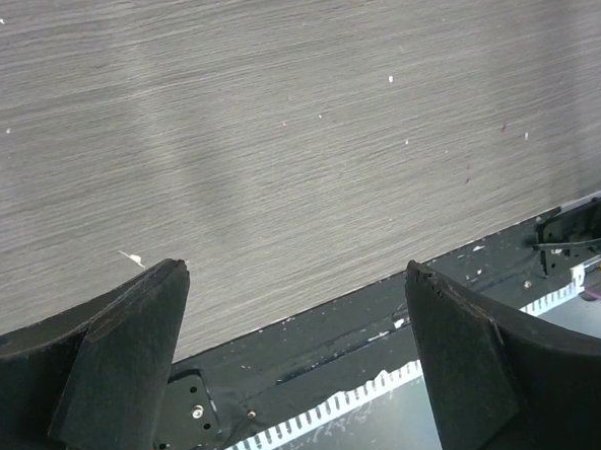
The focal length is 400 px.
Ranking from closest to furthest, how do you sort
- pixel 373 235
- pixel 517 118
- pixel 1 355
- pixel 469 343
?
pixel 1 355, pixel 469 343, pixel 373 235, pixel 517 118

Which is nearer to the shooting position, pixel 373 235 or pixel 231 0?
pixel 231 0

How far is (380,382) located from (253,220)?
0.227 metres

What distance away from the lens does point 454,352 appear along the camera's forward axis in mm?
103

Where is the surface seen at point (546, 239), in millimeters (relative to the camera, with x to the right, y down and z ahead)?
(293, 18, 467)

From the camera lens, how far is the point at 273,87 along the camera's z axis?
1.104 feet

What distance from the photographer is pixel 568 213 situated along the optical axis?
47.4 centimetres

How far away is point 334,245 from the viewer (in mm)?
382

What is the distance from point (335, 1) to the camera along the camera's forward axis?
34.1cm

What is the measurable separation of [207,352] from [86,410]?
0.291m

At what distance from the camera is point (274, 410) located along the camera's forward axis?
1.273ft

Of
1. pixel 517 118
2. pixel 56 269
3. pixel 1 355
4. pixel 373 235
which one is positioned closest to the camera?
pixel 1 355

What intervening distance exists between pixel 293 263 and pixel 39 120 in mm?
230

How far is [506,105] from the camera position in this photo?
0.423 meters

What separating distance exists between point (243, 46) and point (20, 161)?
0.188m

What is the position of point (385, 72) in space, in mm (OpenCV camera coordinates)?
(79, -143, 369)

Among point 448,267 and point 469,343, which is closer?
point 469,343

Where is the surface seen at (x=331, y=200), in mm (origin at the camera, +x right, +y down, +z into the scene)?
(29, -23, 373)

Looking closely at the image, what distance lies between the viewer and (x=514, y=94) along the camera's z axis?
424 mm

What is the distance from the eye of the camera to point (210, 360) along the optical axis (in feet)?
1.180

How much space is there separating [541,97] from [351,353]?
0.351 meters

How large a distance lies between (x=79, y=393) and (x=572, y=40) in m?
0.558
